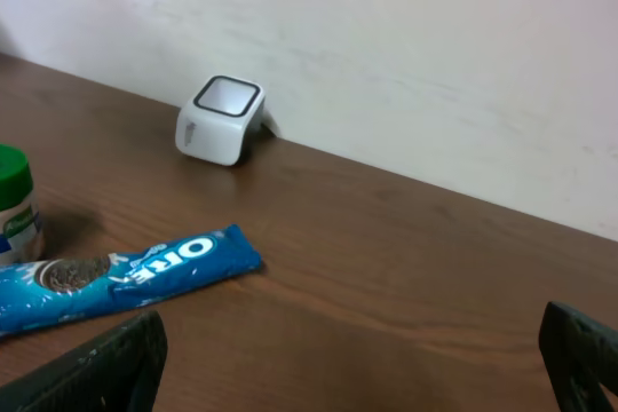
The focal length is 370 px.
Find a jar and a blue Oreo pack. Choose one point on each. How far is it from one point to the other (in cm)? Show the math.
Jar: at (13, 227), depth ≈ 25.7 cm
Blue Oreo pack: at (41, 293), depth ≈ 24.2 cm
Offset across the image ≈ 5.3 cm
Depth offset = 25.7 − 24.2 = 1.5 cm
Total distance = √(offset across the image² + depth offset²) = √(5.3² + 1.5²) = 5.5 cm
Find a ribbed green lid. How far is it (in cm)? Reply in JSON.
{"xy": [8, 179], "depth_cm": 24.5}
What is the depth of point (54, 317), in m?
0.245
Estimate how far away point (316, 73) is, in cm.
56.7
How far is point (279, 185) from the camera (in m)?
0.490
